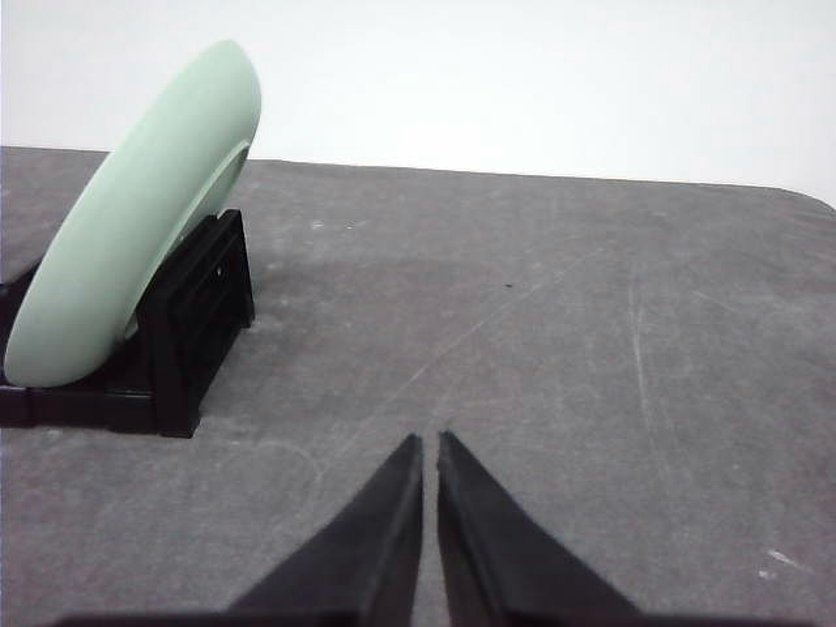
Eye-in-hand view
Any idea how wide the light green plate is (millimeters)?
My estimate is 41 mm.
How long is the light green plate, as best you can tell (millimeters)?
Around 170 mm long.
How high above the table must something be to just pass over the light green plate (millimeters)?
It reaches 169 mm.
